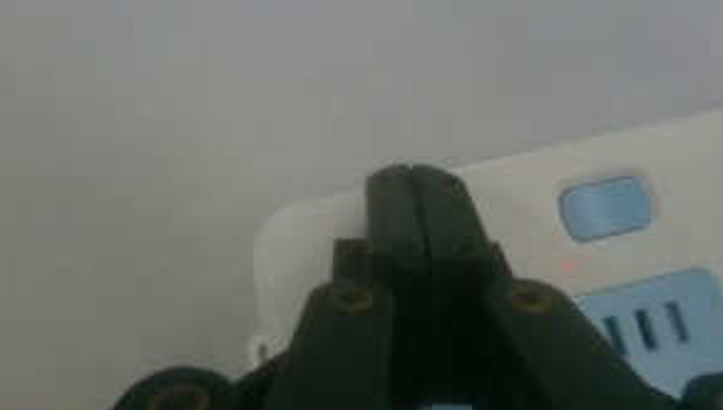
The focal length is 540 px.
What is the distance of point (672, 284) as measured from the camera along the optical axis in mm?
109

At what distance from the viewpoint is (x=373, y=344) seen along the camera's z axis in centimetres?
6.5

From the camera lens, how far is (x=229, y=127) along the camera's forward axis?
14.6cm

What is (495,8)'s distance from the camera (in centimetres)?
15.3

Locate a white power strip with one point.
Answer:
(694, 145)

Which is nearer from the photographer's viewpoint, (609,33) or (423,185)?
(423,185)

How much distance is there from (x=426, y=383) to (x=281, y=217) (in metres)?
0.048

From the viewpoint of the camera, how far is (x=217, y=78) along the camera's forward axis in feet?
0.489

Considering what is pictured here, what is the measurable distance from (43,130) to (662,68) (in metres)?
0.173

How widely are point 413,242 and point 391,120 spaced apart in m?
0.071

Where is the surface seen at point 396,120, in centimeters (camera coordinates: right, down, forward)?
(0.9, -2.3, 14.7)

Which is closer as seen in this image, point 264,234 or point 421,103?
point 264,234

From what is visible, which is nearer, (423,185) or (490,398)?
(490,398)

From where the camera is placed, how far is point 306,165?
0.145 metres

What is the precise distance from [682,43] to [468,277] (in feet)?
0.390

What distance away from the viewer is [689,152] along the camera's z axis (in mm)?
114

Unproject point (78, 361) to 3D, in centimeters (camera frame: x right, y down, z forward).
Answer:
(-7.1, 3.9, 13.6)

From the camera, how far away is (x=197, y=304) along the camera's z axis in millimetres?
138
